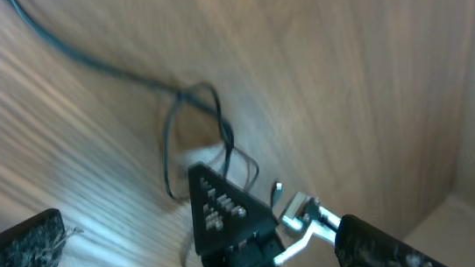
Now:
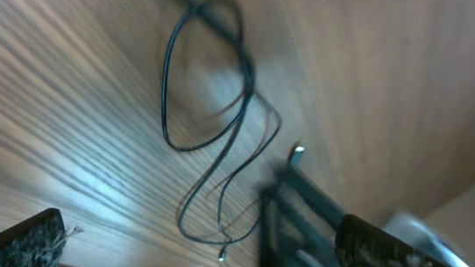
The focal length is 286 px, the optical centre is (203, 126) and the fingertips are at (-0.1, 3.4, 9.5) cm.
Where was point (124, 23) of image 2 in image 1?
[131, 112]
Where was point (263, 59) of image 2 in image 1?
[237, 122]
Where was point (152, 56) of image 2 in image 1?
[153, 132]
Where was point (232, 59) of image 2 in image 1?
[214, 127]
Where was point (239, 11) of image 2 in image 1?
[215, 92]
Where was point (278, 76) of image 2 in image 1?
[251, 132]
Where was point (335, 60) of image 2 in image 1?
[295, 113]
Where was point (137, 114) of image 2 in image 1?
[144, 176]
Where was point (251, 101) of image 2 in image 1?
[232, 153]
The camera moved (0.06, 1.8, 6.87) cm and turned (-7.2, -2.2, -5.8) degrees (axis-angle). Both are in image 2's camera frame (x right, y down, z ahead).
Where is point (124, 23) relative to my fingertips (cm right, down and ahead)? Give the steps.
In image 1: (131, 112)
Lens distortion: small
Corrected for the turn = (131, 112) rotated by (7.2, 2.2, 5.8) degrees = (145, 69)
Shift in y = 69 - 23 = 46 px
Pixels from centre = 69 - 126 = -57 px
Depth = (focal length · move down - pixels from centre · move ahead) / shift = (286 · 1.8 - (-57) · 6.87) / 46 = (514.8 - (-391.59)) / 46 = 906.39 / 46 = 19.7 cm
Right of the camera = (x - centre x) · depth / focal length = (124 - 203) · 19.7 / 286 = -5.4 cm
Down from the camera = (y - centre y) · depth / focal length = (23 - 126) · 19.7 / 286 = -7.1 cm
From the fingertips = (right, down, depth) - fingertips = (-5.4, -7.1, 19.7) - (-0.1, 3.4, 9.5) = (-5.3, -10.5, 10.2) cm
Between the fingers? no
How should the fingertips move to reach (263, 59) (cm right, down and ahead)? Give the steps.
In image 1: (237, 122)
Lens distortion: small
Corrected for the turn = (237, 122) rotated by (7.2, 2.2, 5.8) degrees = (251, 90)
Shift in y = 90 - 59 = 31 px
Pixels from centre = 90 - 126 = -36 px
Depth = (focal length · move down - pixels from centre · move ahead) / shift = (286 · 1.8 - (-36) · 6.87) / 31 = (514.8 - (-247.32)) / 31 = 762.12 / 31 = 24.6 cm
Right of the camera = (x - centre x) · depth / focal length = (263 - 203) · 24.6 / 286 = 5.2 cm
Down from the camera = (y - centre y) · depth / focal length = (59 - 126) · 24.6 / 286 = -5.8 cm
From the fingertips = (right, down, depth) - fingertips = (5.2, -5.8, 24.6) - (-0.1, 3.4, 9.5) = (5.3, -9.2, 15.1) cm
Between the fingers? no
